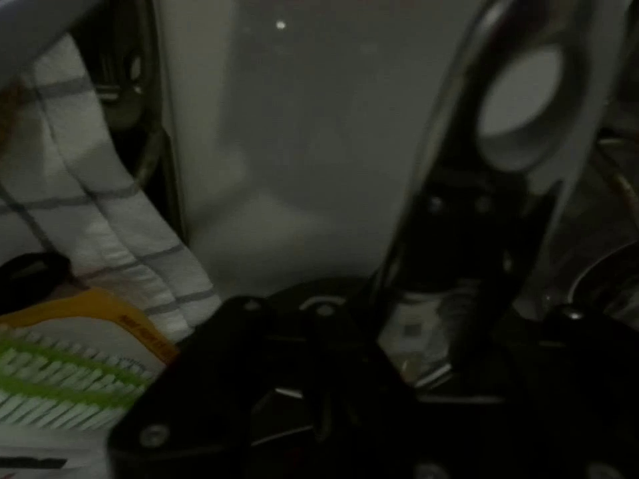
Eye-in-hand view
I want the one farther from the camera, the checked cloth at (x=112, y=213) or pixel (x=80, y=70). The checked cloth at (x=112, y=213).
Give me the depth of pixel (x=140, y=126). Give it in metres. 0.182 metres.
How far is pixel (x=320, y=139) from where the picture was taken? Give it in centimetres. 20.7 centimetres.
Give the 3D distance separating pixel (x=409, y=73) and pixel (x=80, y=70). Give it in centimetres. 11.6 centimetres.
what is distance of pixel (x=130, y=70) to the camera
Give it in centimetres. 18.1 centimetres.
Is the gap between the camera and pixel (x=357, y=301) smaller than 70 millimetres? No.
